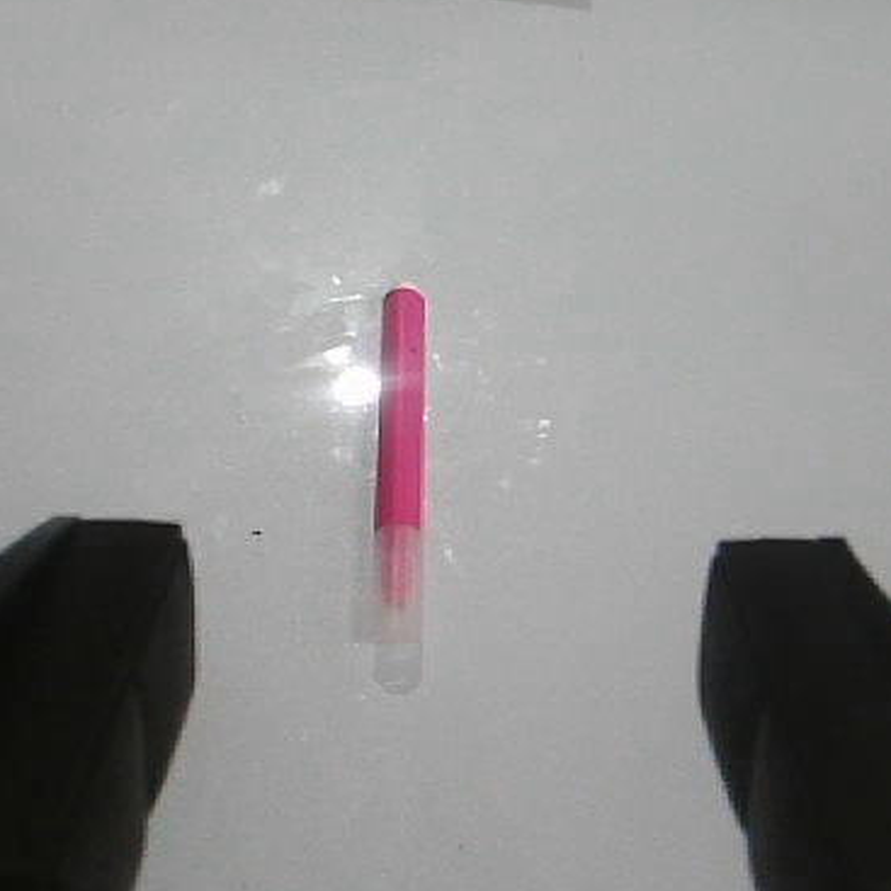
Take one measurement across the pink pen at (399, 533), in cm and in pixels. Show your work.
Physical span ≈ 14.3 cm
Opposite edges: (399, 287), (399, 690)
Apparent span = 690 - 287 = 403 px
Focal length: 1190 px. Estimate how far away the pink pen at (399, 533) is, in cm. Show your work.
Depth = focal length · physical span / apparent span = 1190 · 14.3 / 403 = 42.2 cm
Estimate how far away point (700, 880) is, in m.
0.343
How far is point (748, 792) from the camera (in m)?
0.095
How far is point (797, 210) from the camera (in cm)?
47.3
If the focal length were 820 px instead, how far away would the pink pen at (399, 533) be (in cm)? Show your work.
Depth = focal length · physical span / apparent span = 820 · 14.3 / 403 = 29.1 cm
